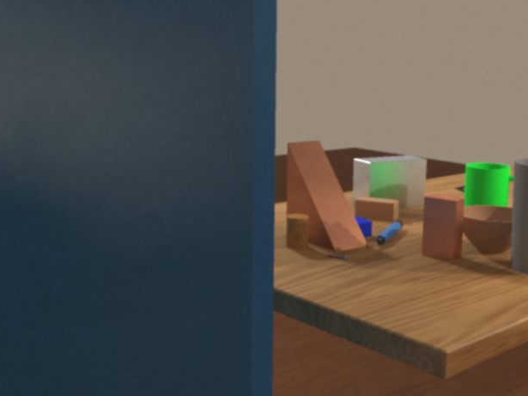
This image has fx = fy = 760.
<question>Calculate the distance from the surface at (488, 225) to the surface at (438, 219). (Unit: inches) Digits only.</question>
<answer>2.8</answer>
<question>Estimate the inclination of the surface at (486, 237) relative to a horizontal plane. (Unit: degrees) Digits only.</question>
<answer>56</answer>
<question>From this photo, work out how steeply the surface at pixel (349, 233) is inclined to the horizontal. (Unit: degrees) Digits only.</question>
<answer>48</answer>
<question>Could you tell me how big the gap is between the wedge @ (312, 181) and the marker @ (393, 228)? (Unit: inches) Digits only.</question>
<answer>0.5</answer>
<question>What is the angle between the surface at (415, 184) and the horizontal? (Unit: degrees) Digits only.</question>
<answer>90</answer>
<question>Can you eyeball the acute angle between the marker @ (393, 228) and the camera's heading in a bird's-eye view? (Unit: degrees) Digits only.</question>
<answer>24</answer>
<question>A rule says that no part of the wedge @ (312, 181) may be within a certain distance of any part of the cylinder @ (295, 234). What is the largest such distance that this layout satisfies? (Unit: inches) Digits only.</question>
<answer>0.6</answer>
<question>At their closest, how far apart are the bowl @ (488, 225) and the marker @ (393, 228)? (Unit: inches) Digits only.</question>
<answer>4.1</answer>
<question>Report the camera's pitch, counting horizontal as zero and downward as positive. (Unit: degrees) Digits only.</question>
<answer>11</answer>
